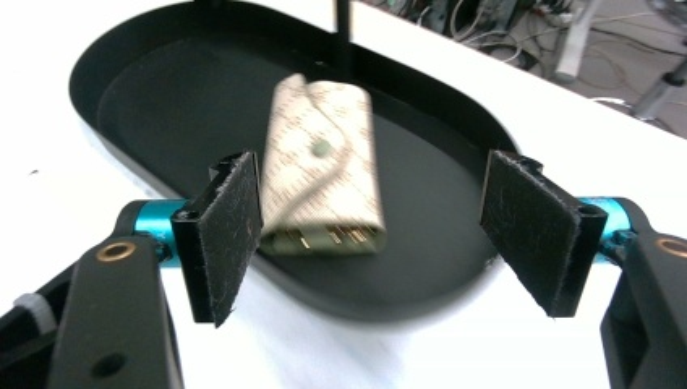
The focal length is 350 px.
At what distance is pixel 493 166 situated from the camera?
11.0 cm

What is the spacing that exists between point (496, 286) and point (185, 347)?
151 mm

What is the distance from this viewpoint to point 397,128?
237mm

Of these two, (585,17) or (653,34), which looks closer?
(585,17)

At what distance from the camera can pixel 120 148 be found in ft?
0.726

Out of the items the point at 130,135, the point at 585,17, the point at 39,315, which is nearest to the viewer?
the point at 39,315

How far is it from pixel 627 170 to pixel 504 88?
0.352 ft

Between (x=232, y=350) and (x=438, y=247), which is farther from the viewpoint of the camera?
(x=438, y=247)

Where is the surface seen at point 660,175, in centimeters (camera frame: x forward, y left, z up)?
(22.0, -20.0, 1.1)

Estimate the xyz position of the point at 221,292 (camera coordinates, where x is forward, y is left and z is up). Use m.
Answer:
(0.082, 0.028, -0.023)

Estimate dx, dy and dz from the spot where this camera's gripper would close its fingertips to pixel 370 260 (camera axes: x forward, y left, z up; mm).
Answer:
(69, -5, -27)

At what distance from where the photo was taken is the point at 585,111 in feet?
0.834

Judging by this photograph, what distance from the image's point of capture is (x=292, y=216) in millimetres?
165

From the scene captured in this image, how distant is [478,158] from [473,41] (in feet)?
4.537

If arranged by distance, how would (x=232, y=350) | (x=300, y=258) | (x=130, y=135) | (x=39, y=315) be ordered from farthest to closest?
(x=130, y=135)
(x=300, y=258)
(x=232, y=350)
(x=39, y=315)

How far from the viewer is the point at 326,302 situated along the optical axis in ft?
0.503

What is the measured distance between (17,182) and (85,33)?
0.535ft

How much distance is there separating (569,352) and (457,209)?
84mm

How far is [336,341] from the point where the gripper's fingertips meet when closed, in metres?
0.078

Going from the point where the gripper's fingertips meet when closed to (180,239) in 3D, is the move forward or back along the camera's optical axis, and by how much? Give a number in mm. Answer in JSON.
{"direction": "back", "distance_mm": 40}

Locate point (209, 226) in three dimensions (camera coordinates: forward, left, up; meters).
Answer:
(0.076, 0.029, -0.007)

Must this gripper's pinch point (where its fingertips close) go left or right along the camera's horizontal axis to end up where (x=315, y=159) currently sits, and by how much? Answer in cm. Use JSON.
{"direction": "left", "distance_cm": 2.3}

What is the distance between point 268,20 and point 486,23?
4.639 feet

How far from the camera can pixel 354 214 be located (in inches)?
6.54

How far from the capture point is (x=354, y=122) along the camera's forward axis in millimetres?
199

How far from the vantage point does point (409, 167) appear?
220 mm

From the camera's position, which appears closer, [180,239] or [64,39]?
[180,239]
